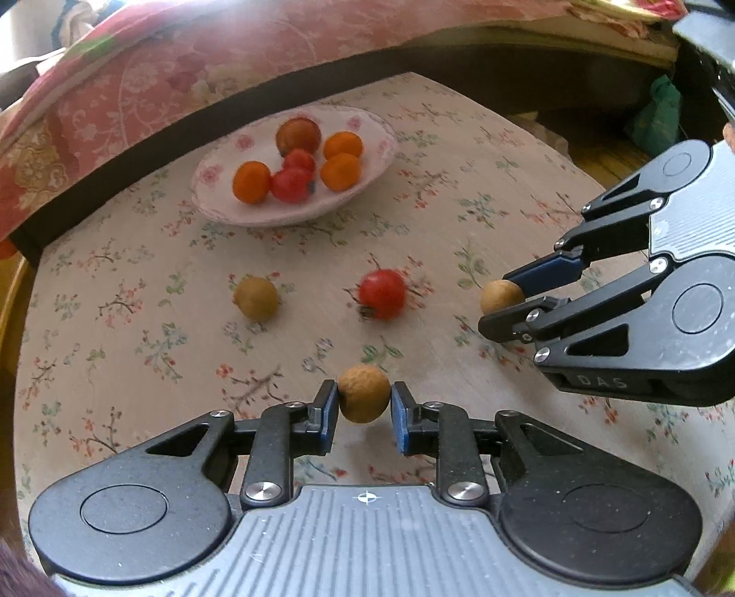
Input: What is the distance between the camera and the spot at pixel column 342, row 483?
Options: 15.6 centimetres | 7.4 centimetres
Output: 15.6 centimetres
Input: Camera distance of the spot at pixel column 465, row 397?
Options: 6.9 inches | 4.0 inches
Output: 6.9 inches
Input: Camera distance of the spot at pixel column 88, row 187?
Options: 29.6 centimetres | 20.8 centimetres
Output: 29.6 centimetres
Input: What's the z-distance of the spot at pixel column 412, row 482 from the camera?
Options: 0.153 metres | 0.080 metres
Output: 0.153 metres
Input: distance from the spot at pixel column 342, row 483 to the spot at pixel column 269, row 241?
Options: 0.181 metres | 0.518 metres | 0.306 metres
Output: 0.181 metres
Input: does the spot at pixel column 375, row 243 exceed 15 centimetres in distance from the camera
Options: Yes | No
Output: Yes
